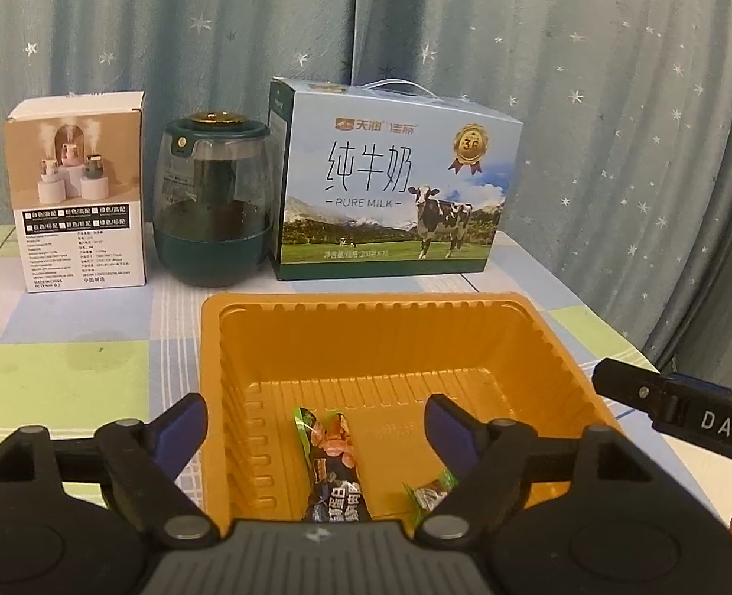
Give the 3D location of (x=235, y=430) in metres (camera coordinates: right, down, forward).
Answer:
(-0.078, 0.081, 0.250)

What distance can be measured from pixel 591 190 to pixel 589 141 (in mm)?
202

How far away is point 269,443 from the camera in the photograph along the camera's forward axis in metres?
0.284

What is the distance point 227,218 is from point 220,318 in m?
0.138

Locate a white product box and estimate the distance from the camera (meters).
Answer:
(77, 198), 0.335 meters

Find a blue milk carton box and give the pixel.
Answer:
(387, 185)

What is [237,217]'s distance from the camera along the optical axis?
39.2cm

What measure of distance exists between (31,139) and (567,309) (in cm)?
62.2

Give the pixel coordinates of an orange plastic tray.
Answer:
[387, 304]

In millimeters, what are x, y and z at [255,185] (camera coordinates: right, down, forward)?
(-101, -105, 392)

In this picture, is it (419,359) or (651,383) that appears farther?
(419,359)

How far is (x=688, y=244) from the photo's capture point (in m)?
0.945

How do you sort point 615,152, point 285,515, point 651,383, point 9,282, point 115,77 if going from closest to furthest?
point 651,383
point 285,515
point 9,282
point 115,77
point 615,152

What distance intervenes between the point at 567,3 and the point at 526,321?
62.1 centimetres

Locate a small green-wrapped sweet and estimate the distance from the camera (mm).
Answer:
(432,490), 262 mm

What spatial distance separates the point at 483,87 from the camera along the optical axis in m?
0.639

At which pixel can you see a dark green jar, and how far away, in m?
(213, 202), 0.376 m

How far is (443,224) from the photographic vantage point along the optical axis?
0.505m

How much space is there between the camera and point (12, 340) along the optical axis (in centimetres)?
29.9

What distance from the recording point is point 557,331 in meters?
0.479

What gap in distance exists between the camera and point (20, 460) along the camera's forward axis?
6.8cm
